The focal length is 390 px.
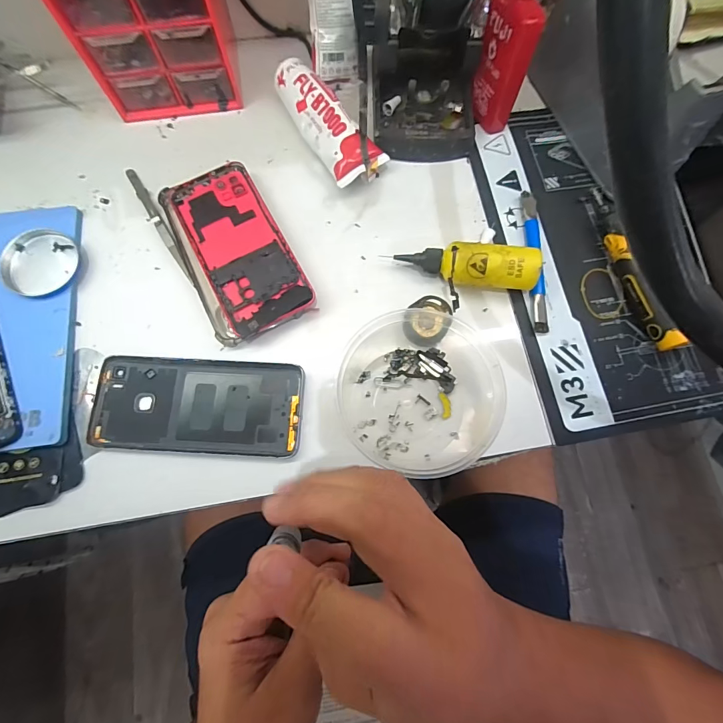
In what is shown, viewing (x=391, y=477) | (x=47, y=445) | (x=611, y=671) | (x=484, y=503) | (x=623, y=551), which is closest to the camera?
(x=391, y=477)

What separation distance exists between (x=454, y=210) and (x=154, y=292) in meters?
0.290

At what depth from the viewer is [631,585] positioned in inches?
38.34

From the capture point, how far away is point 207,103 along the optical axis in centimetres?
40.1

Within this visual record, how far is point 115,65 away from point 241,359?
30.2 centimetres

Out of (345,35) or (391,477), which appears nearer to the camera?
(391,477)

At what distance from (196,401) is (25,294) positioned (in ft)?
0.591

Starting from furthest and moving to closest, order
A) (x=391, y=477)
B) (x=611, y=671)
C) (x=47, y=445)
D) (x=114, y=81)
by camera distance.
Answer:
(x=114, y=81), (x=47, y=445), (x=611, y=671), (x=391, y=477)

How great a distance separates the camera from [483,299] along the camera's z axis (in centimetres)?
35.7

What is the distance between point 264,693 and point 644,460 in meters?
1.199

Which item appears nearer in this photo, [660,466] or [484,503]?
[484,503]

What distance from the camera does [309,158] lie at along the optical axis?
39.3cm

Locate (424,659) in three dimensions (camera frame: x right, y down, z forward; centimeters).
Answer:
(2.2, 10.4, 13.5)

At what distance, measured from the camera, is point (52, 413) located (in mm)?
307

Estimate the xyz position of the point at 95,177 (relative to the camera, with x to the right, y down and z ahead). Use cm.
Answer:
(-25.8, -17.9, 37.6)

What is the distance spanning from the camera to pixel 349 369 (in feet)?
1.090

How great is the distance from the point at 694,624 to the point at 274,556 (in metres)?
1.311

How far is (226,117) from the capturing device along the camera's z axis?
40.6 centimetres

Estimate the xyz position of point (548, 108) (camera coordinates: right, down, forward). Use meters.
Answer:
(0.202, -0.273, 0.417)

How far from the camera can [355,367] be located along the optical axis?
332 mm

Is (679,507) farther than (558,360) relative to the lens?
Yes

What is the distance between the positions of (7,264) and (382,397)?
0.342 metres

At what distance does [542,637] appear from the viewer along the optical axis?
0.204m
